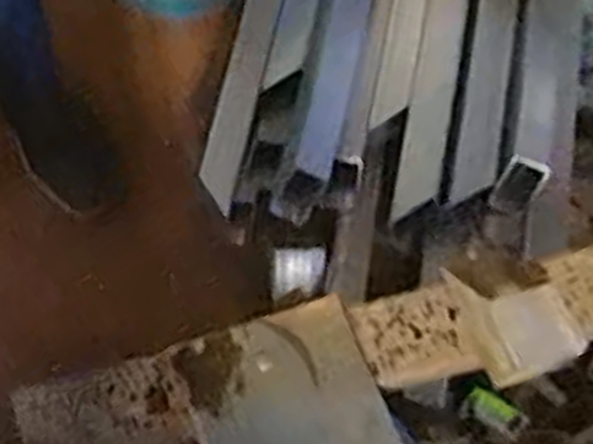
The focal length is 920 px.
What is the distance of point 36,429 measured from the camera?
20.07 inches

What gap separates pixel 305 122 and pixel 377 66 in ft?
0.34

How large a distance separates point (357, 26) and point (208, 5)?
19.5cm

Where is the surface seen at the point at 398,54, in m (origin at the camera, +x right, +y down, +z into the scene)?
(0.103, -0.183, 1.047)

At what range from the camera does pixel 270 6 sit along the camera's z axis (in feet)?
3.52

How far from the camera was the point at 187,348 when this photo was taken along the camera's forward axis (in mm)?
542

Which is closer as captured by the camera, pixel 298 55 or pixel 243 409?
pixel 243 409

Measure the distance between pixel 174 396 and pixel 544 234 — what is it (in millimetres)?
551

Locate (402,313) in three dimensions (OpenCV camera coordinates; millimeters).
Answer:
(58, 54, 571)

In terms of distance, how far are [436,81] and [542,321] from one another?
0.54 metres

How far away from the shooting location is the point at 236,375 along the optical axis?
1.766 feet

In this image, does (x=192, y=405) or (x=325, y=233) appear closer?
(x=192, y=405)

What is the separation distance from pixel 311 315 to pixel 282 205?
1.332ft

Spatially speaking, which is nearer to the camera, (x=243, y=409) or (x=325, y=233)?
(x=243, y=409)

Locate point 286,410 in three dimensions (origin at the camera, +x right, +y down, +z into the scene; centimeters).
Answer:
(-0.8, 10.7, 53.4)

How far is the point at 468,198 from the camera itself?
3.205 feet

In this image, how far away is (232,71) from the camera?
3.390 ft

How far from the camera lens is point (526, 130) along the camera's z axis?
3.232ft

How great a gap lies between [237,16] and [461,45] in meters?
0.26

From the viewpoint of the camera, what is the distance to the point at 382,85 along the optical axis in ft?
3.39

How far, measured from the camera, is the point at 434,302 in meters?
0.57
